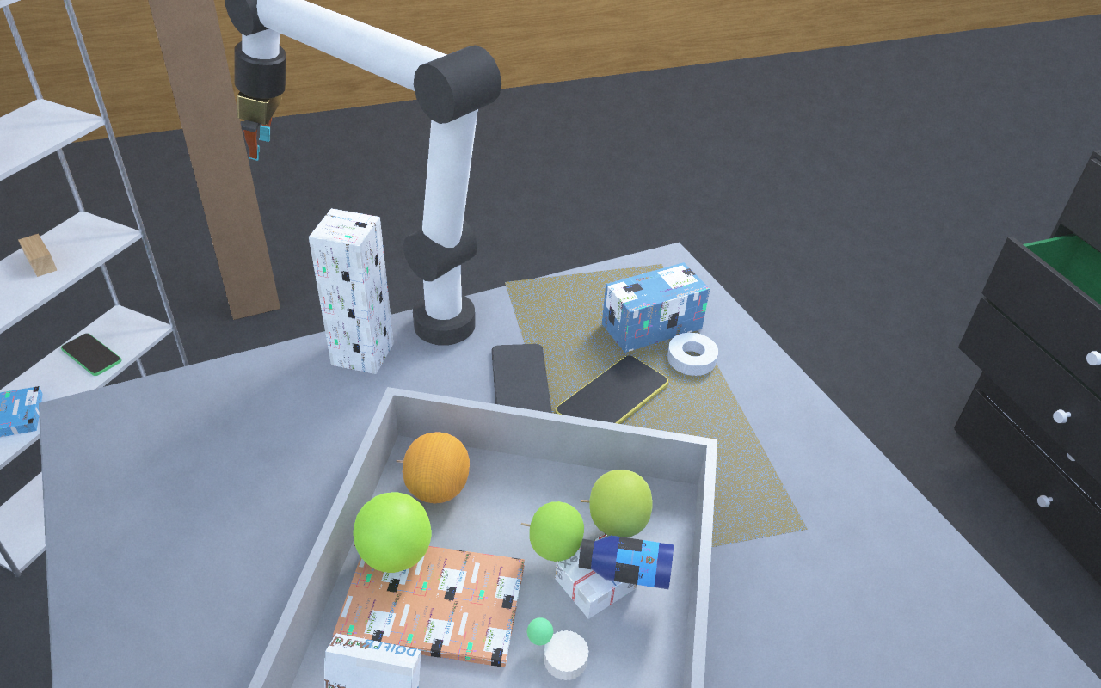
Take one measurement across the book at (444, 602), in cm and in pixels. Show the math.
Actual span ≈ 17.6 cm
Endpoints: (349, 588), (514, 613)
Span in pixels = √((514 − 349)² + (613 − 588)²) = 167 px
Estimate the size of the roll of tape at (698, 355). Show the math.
Actual span ≈ 6.7 cm
Endpoints: (668, 350), (716, 358)
Span in pixels = √((716 − 668)² + (358 − 350)²) = 49 px
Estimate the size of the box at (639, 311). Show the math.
Actual span ≈ 15.7 cm
Endpoints: (602, 322), (709, 291)
Span in pixels = √((709 − 602)² + (322 − 291)²) = 111 px
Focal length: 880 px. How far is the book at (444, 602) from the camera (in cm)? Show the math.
Depth = focal length × actual span ÷ span in pixels = 880 × 17.6 ÷ 167 = 92.7 cm
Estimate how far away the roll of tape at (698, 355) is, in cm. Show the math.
Depth = focal length × actual span ÷ span in pixels = 880 × 6.7 ÷ 49 = 120.3 cm
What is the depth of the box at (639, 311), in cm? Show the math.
Depth = focal length × actual span ÷ span in pixels = 880 × 15.7 ÷ 111 = 124.5 cm
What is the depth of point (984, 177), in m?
3.29
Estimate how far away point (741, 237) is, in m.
2.93
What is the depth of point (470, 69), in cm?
96.1
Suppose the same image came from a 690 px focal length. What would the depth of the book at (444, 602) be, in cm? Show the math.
Depth = focal length × actual span ÷ span in pixels = 690 × 17.6 ÷ 167 = 72.7 cm
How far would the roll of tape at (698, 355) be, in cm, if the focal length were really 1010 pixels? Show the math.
Depth = focal length × actual span ÷ span in pixels = 1010 × 6.7 ÷ 49 = 138.1 cm
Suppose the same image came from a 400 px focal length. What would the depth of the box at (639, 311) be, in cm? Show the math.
Depth = focal length × actual span ÷ span in pixels = 400 × 15.7 ÷ 111 = 56.6 cm
